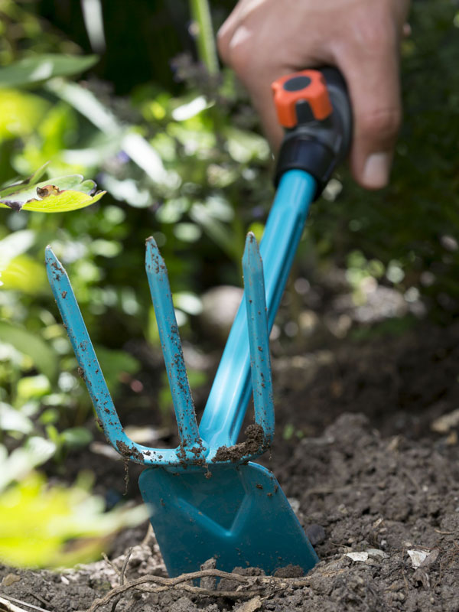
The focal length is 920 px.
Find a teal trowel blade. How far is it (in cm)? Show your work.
Pixel: (223, 519)
Endpoints: (142, 496), (314, 550)
Size in pixels = √((314 − 142)² + (550 − 496)²) = 180 px
True size ≈ 7.6 cm
Distance from the camera = focal length × true size ÷ size in pixels = 920 × 7.6 ÷ 180 = 38.8 cm
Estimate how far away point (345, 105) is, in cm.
49.8
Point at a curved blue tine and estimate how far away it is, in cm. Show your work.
Pixel: (171, 347)
Endpoints: (150, 237), (196, 457)
Size in pixels = √((196 − 150)² + (457 − 237)²) = 225 px
True size ≈ 8.9 cm
Distance from the camera = focal length × true size ÷ size in pixels = 920 × 8.9 ÷ 225 = 36.4 cm
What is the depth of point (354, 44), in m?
0.493
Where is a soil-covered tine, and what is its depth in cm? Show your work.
Pixel: (91, 362)
Endpoints: (47, 246), (137, 462)
Size in pixels = √((137 − 47)² + (462 − 246)²) = 234 px
True size ≈ 9.2 cm
Distance from the camera = focal length × true size ÷ size in pixels = 920 × 9.2 ÷ 234 = 36.2 cm
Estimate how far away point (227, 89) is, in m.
0.624
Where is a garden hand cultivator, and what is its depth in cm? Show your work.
Pixel: (210, 455)
Endpoints: (176, 574), (298, 73)
Size in pixels = √((298 − 176)² + (574 − 73)²) = 516 px
True size ≈ 21.9 cm
Distance from the camera = focal length × true size ÷ size in pixels = 920 × 21.9 ÷ 516 = 39.0 cm
